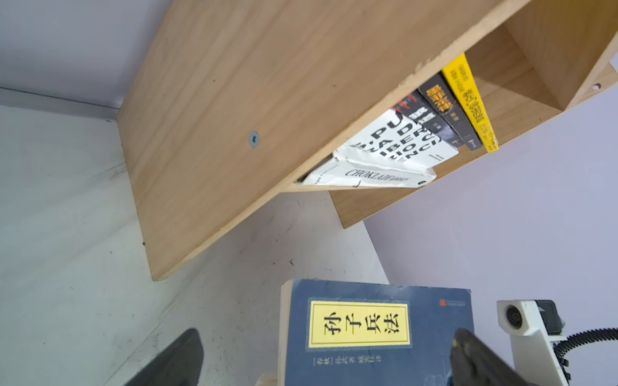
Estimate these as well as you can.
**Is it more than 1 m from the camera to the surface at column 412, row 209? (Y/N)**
N

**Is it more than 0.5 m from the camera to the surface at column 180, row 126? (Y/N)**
N

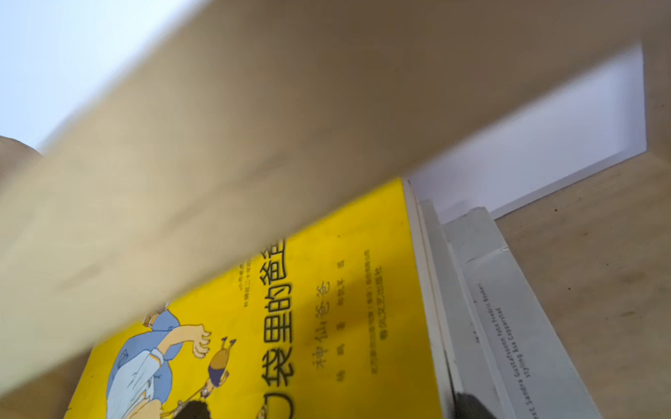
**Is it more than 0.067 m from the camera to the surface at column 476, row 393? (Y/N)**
Y

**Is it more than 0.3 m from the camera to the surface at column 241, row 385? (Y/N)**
N

